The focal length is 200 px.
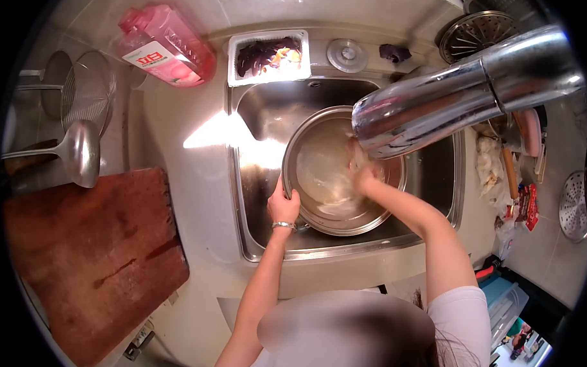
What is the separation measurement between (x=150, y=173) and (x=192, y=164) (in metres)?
0.095

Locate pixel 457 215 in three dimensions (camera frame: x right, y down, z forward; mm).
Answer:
(472, 93, 418)

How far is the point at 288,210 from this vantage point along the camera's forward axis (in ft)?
1.360

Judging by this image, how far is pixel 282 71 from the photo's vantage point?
31.7 cm

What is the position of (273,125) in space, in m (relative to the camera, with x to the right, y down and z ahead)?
(-0.059, -0.173, 0.569)

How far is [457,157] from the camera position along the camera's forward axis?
0.404m

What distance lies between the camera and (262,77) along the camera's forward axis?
31.7cm

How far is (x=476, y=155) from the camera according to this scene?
373mm

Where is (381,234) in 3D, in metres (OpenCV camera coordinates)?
(0.250, 0.145, 0.509)

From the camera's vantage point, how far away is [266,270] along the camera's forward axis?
35.1cm

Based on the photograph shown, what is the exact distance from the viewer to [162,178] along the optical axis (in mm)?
353

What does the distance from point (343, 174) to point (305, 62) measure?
36.2 cm

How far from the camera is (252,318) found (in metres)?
0.285

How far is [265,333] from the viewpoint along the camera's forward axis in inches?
10.24
